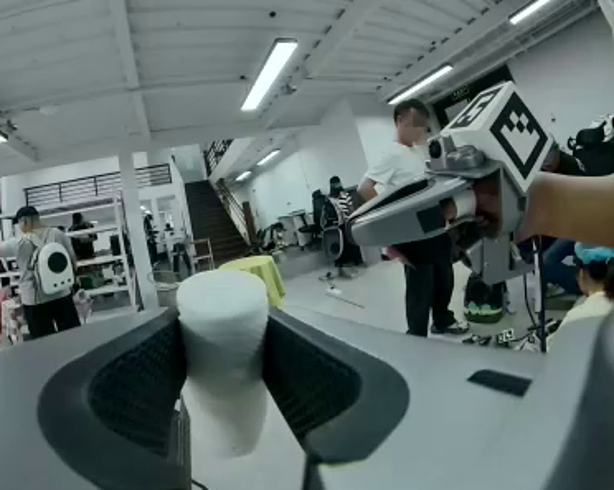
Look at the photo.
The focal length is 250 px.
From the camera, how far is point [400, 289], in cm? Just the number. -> 299.5
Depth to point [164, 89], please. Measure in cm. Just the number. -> 191.7
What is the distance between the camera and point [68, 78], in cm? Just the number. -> 122.2
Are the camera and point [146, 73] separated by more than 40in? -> Yes.
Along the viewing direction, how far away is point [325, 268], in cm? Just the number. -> 446.5
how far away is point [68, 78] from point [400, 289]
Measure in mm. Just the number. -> 4150
